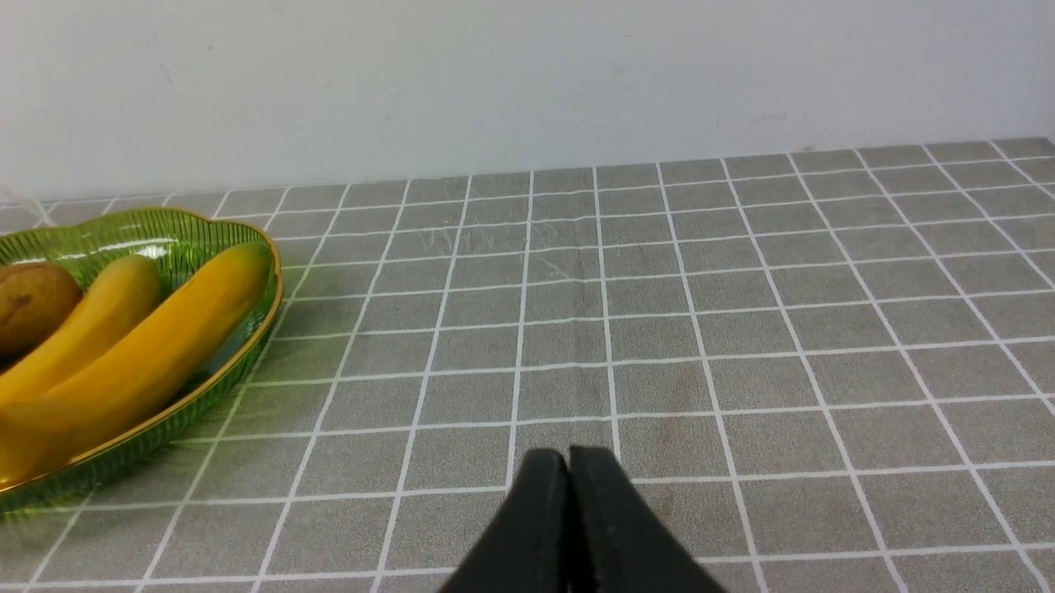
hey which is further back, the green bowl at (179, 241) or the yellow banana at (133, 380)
It would be the green bowl.

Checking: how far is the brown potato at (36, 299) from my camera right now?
It's about 40.8 cm away.

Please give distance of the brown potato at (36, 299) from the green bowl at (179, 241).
roughly 8.0 cm

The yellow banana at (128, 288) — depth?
About 42.5 cm.

